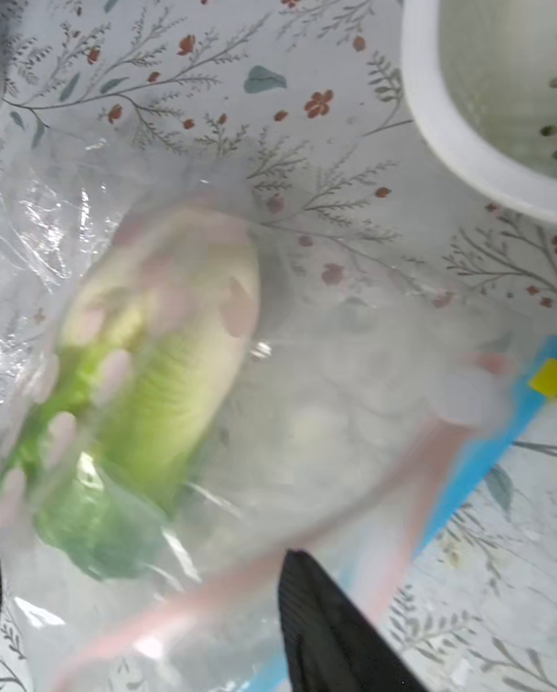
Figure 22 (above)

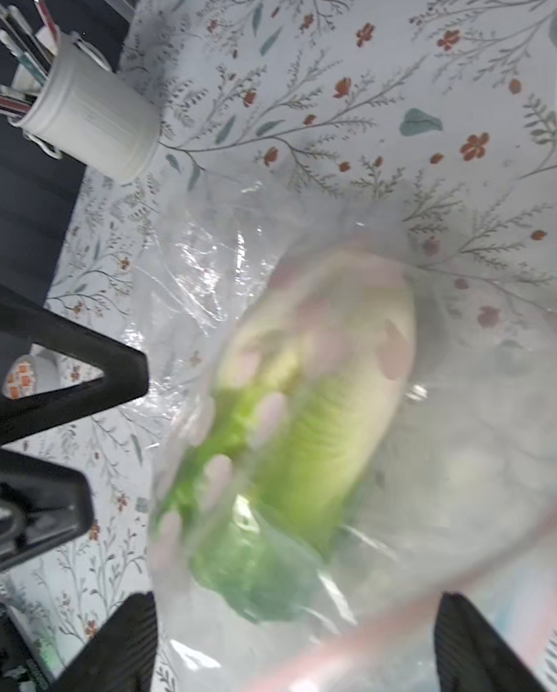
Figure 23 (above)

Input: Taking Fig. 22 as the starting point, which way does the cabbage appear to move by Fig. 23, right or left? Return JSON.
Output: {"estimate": "right"}
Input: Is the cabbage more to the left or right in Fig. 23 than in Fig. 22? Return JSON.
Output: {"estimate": "right"}
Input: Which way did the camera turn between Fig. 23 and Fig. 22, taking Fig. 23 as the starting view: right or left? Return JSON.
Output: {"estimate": "right"}
